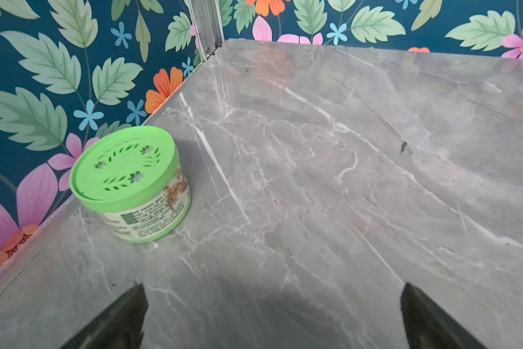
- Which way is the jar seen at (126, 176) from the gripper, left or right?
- left
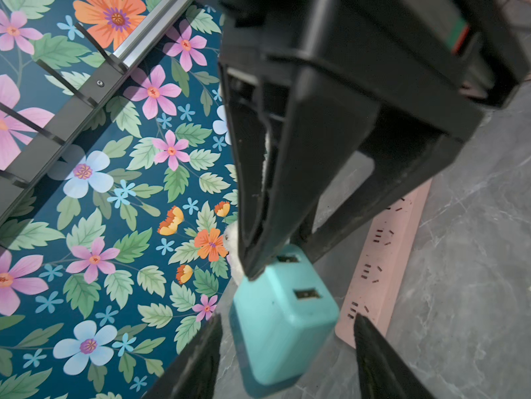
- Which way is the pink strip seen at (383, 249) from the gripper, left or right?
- right
